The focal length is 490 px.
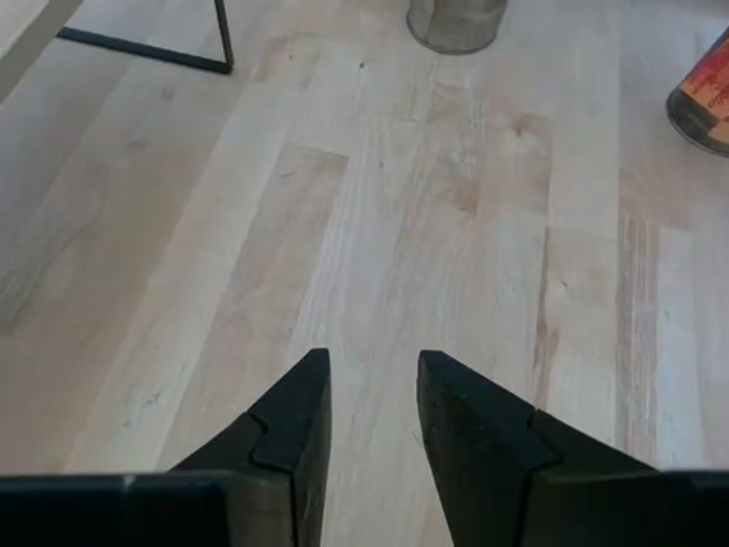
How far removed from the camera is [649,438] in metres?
0.279

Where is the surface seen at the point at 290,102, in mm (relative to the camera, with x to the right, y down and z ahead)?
(-56, -128, 365)

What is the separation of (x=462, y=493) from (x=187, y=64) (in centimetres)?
38.2

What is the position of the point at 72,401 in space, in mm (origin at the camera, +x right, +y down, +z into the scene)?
(-160, 70, 254)

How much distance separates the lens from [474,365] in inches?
11.34

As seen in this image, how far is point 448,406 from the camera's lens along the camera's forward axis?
0.086m

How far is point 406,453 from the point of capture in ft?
0.860

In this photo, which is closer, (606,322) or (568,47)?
(606,322)

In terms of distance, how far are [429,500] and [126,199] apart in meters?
0.259

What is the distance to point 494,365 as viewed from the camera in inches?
11.38

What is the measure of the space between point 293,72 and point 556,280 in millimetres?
245

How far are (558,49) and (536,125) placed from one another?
90 millimetres

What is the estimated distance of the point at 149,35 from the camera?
1.260 feet

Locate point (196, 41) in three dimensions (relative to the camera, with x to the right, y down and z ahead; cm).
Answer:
(-13.5, -18.6, 38.5)

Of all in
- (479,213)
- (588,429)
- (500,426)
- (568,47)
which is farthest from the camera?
(568,47)

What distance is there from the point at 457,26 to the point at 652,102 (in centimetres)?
16.2

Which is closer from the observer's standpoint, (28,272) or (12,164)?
(28,272)

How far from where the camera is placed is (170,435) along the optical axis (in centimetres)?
25.3

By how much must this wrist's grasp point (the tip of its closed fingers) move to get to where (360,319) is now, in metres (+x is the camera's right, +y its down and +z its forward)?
(-0.004, 0.007, 0.184)

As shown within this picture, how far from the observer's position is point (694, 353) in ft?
1.000

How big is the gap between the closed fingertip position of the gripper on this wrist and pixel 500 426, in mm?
43

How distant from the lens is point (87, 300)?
11.05 inches

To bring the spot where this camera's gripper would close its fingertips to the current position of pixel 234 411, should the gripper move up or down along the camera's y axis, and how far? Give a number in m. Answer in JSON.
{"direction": "down", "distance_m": 0.055}

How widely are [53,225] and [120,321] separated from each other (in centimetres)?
8.5

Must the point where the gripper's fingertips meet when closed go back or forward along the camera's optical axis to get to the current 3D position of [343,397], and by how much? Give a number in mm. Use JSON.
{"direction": "forward", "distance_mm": 162}

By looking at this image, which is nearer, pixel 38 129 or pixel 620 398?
pixel 620 398

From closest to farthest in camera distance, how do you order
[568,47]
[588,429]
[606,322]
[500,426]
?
[500,426] → [588,429] → [606,322] → [568,47]
